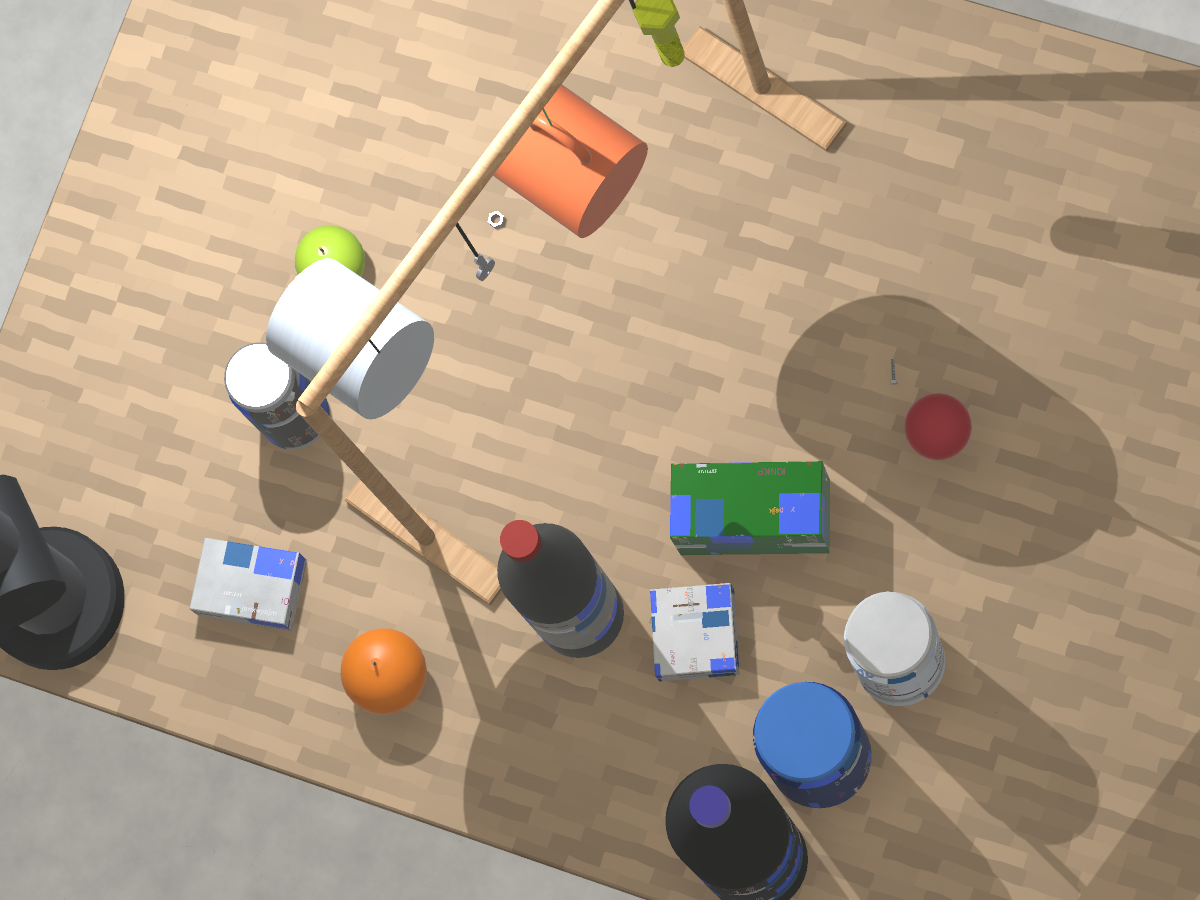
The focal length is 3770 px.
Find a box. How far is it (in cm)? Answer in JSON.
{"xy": [694, 632], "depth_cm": 317.3}
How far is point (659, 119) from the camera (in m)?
3.31
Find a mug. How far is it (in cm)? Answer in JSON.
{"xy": [328, 321], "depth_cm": 289.1}
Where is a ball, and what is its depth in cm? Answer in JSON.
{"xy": [938, 426], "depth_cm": 315.3}
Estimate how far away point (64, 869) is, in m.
3.99
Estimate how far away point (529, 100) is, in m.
2.83
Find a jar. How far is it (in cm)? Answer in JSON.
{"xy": [269, 395], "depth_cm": 316.2}
